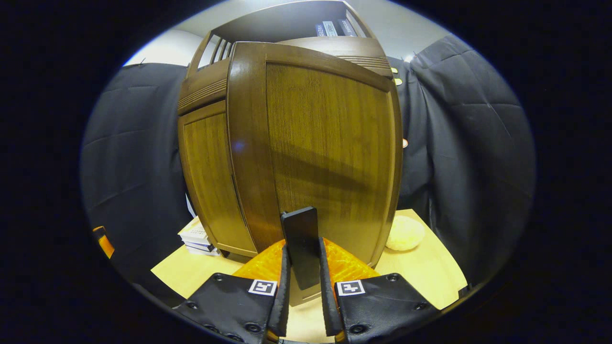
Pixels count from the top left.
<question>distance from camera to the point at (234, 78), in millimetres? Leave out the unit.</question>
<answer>104</answer>
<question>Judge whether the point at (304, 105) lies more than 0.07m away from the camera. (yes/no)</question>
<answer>Yes</answer>
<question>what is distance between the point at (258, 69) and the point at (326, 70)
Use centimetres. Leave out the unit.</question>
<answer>8.3</answer>
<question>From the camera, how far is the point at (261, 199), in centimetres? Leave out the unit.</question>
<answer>14.5</answer>
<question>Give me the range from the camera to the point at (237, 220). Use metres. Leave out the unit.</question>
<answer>0.381</answer>
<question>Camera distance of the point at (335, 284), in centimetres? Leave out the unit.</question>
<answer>6.4</answer>
